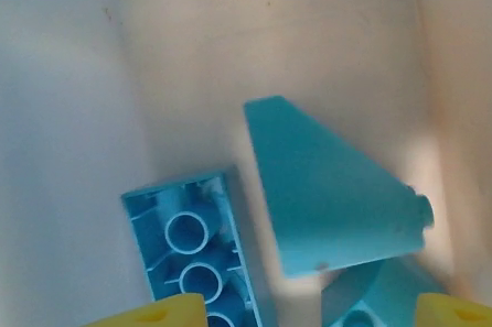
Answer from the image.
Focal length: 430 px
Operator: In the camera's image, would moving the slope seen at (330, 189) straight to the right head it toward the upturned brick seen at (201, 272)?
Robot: no
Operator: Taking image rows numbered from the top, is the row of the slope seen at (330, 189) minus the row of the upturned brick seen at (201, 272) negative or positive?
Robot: negative
